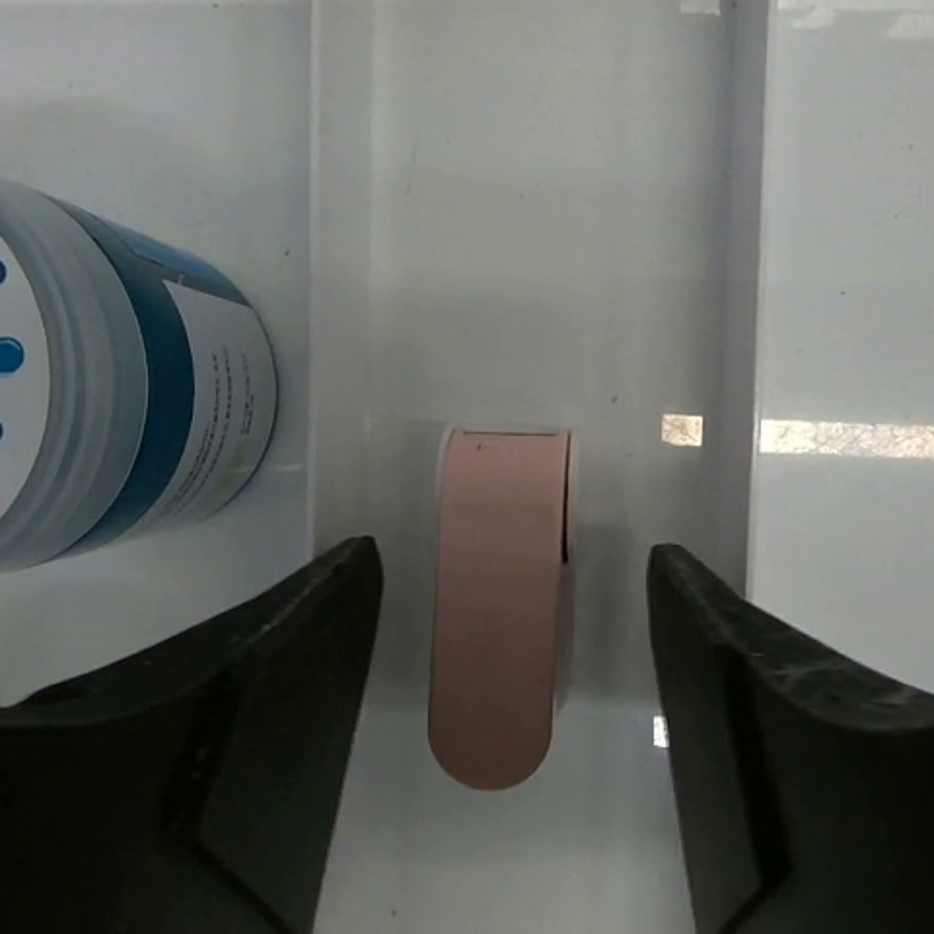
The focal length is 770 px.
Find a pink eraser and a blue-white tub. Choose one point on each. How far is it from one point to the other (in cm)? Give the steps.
Pink eraser: pixel (499, 623), depth ≈ 13.3 cm
Blue-white tub: pixel (88, 409), depth ≈ 10.6 cm
Gap in the image plane ≈ 6.6 cm
Depth gap = 13.3 - 10.6 = 2.7 cm
Total distance = sqrt(gap in the image plane^2 + depth gap^2) = sqrt(6.6^2 + 2.7^2) = 7.1 cm
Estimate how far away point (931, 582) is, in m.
0.161
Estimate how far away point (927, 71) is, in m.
0.154
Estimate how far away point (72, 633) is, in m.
0.177
